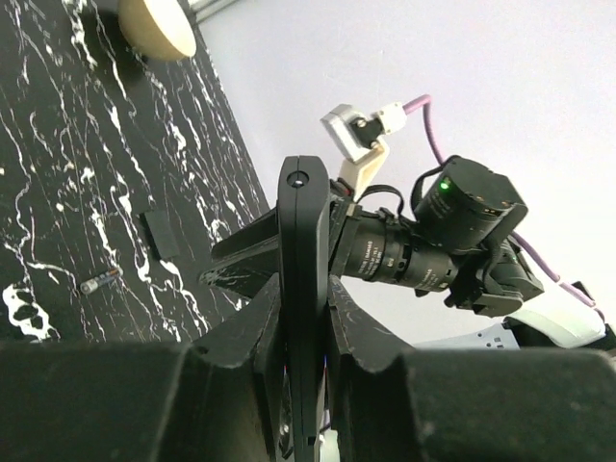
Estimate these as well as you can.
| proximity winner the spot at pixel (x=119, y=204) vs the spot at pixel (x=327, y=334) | the spot at pixel (x=327, y=334) |
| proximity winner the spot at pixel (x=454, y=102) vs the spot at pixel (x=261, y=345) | the spot at pixel (x=261, y=345) |
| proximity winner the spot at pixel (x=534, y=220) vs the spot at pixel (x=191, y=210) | the spot at pixel (x=191, y=210) |
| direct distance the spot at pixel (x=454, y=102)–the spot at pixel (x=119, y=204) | 66.4 centimetres |
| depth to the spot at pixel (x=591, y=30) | 69.3 centimetres |
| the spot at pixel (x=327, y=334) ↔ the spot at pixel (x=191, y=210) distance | 44.1 centimetres |
